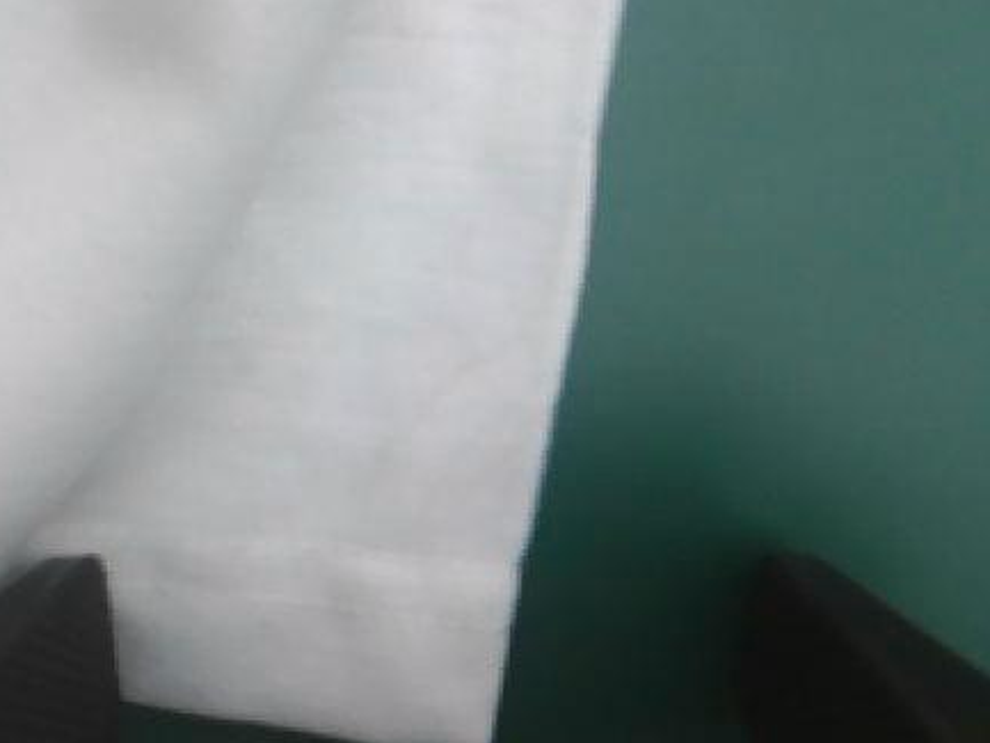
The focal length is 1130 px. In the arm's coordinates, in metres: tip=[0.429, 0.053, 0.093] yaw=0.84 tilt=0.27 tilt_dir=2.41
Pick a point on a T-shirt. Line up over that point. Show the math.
T-shirt: at (318, 645)
Going straight down, the gripper lands at: (421, 620)
Error right in the picture ≈ -0.012 m
Error up in the picture ≈ -0.004 m
Picture right, in the arm's axes = (cos(yaw), sin(yaw)) = (cos(0.84), sin(0.84)) = (0.667, 0.745)
Picture up, in the arm's axes = (-sin(yaw), cos(yaw)) = (-0.745, 0.667)
Move = error right * picture right + error up * picture up = -0.012 * (0.667, 0.745) + (-0.004) * (-0.745, 0.667) = (-0.005, -0.012) m
New position = tip + move = (0.429, 0.053) + (-0.005, -0.012) = (0.424, 0.041) m
Distance to move = sqrt((-0.005)^2 + (-0.012)^2) = 0.013 m
Lined up to begin with (within 0.02 m)? 0.013 < 0.02, so yes
